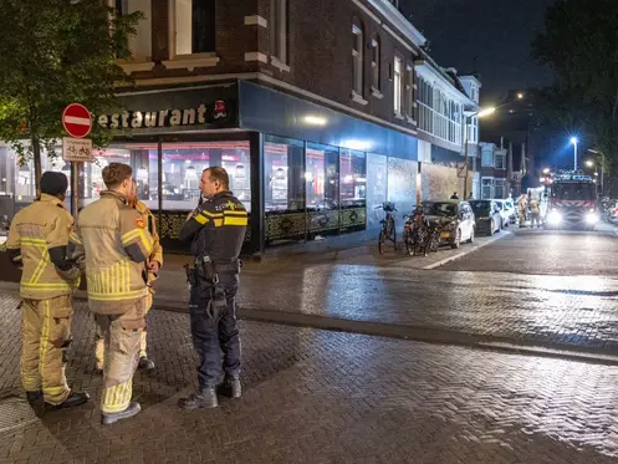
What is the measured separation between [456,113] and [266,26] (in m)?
29.3

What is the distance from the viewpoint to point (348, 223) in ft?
76.2

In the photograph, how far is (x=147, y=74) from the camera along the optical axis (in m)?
18.1

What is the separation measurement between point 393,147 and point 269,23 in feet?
38.4

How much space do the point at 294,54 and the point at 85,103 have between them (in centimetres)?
699

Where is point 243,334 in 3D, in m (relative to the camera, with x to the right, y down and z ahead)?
(-0.86, 1.33, 8.90)

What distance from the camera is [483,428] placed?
5272 mm

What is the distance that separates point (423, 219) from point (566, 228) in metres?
16.0

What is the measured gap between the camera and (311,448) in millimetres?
4936

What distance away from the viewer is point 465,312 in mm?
10196

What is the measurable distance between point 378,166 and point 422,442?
22.0 metres

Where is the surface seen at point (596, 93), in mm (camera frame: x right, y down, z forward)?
(20655, -9924, 47015)

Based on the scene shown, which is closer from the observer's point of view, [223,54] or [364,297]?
[364,297]

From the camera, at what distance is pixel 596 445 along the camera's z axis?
4887 millimetres

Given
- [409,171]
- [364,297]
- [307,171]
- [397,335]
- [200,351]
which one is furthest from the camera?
[409,171]

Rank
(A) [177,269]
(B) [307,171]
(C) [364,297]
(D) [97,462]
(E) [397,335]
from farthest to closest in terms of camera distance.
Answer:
(B) [307,171] → (A) [177,269] → (C) [364,297] → (E) [397,335] → (D) [97,462]

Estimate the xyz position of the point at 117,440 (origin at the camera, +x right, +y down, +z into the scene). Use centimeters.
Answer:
(-143, 157, 517)

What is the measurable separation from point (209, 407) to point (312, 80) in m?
15.8

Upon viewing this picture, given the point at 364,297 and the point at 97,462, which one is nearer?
the point at 97,462

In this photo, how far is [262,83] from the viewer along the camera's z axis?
1714 cm

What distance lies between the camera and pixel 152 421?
5560 mm

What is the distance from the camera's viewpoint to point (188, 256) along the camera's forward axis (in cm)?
1735

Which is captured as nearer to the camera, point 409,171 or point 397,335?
point 397,335
